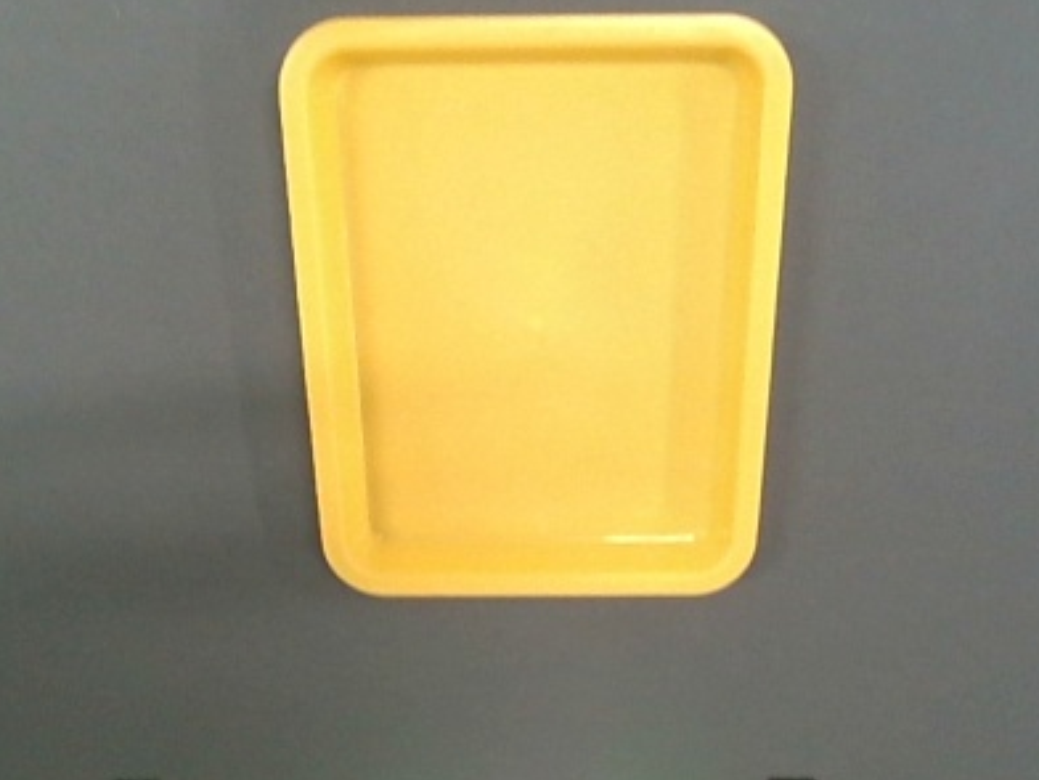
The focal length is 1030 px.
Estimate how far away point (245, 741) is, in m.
0.722
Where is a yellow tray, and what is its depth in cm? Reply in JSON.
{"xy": [539, 200], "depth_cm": 57.6}
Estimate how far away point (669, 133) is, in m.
0.561
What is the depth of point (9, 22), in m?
0.547
